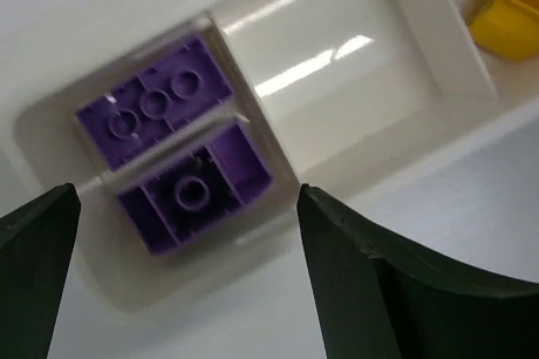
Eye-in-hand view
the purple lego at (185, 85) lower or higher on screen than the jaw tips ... higher
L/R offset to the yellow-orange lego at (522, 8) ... right: 0.147 m
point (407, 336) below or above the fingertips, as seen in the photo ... below
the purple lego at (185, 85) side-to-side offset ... left: 0.002 m
